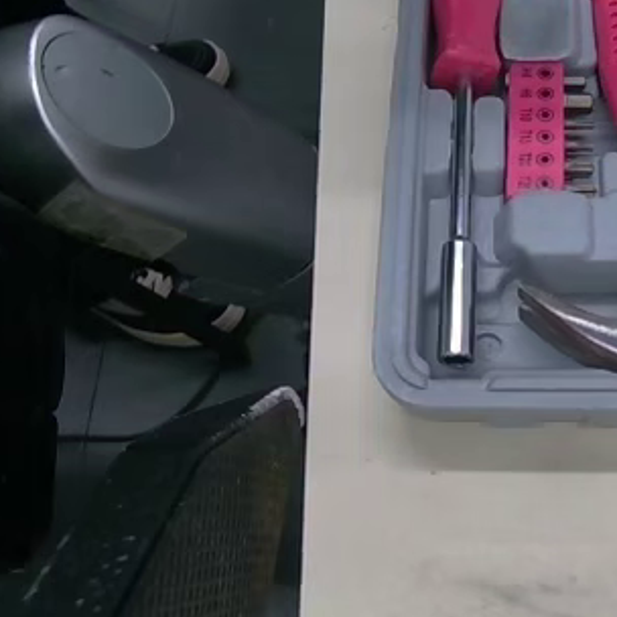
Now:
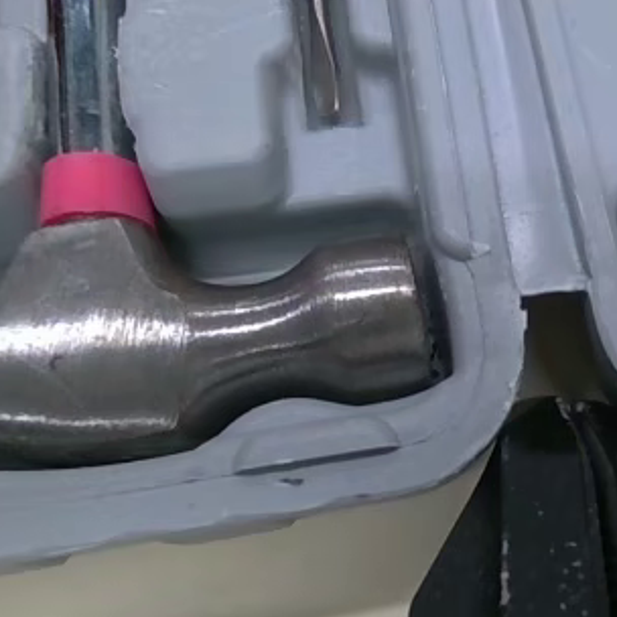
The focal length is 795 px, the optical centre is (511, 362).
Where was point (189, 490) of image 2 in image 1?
out of view
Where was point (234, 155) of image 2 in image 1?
out of view
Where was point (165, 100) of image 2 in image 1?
out of view
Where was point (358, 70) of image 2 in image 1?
out of view
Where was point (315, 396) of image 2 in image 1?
out of view
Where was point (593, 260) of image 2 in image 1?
out of view
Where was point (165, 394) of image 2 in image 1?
out of view
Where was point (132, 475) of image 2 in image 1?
out of view
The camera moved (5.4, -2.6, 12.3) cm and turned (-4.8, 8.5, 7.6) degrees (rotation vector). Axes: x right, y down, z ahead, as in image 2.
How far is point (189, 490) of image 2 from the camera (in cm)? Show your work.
Match in image 1: out of view, so can't triangulate
Depth by eye: about 7.7 cm
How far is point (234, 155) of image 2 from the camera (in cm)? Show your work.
Match in image 1: out of view, so can't triangulate
Depth by eye: about 9.5 cm
